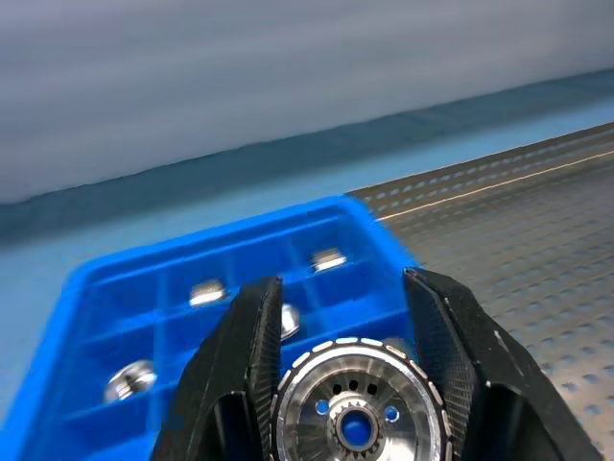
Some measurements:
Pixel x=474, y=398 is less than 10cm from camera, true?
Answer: yes
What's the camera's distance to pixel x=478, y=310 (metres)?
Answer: 0.076m
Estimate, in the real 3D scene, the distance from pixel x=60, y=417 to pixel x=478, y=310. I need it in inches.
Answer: 8.6in
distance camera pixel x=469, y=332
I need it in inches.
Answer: 2.8in
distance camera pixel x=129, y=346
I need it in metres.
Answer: 0.245m
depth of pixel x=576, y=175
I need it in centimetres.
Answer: 45.2cm
